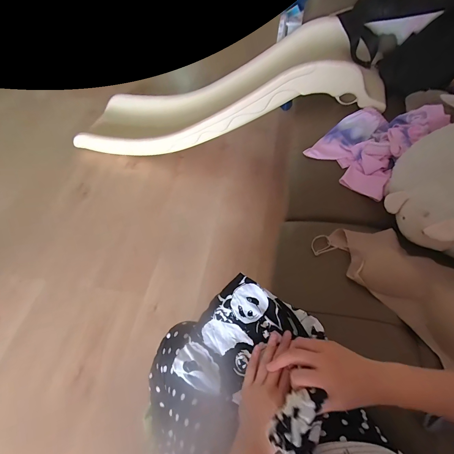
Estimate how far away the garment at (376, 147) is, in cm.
81.0
